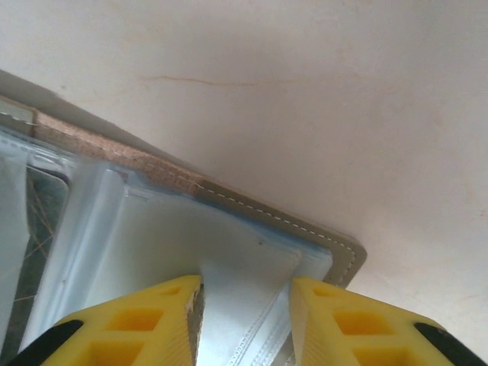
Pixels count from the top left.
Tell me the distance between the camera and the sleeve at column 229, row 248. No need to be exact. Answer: Approx. 9cm
